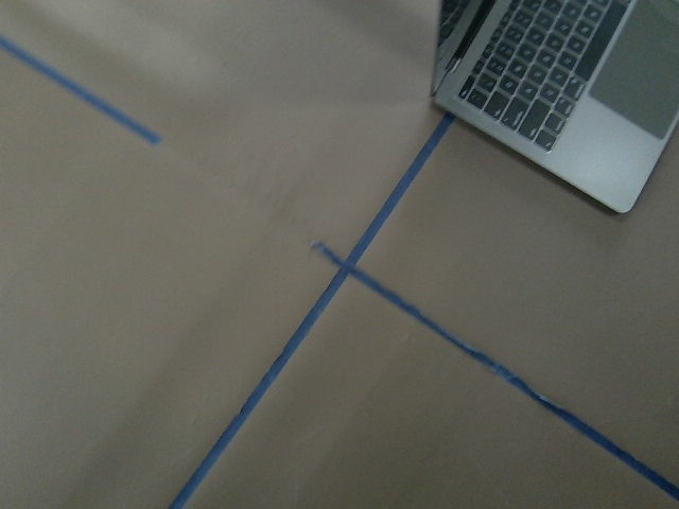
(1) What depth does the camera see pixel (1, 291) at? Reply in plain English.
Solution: 43.1 centimetres or so.
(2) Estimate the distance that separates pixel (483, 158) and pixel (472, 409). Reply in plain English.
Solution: approx 23.2 centimetres
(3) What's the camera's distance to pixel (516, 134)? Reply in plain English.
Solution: It's roughly 46.4 centimetres from the lens.
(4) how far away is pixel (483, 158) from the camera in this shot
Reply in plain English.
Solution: I'd say 46.5 centimetres.
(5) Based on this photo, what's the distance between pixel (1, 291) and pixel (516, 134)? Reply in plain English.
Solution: ~48.6 centimetres
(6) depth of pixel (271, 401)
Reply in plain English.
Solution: Roughly 43.7 centimetres.
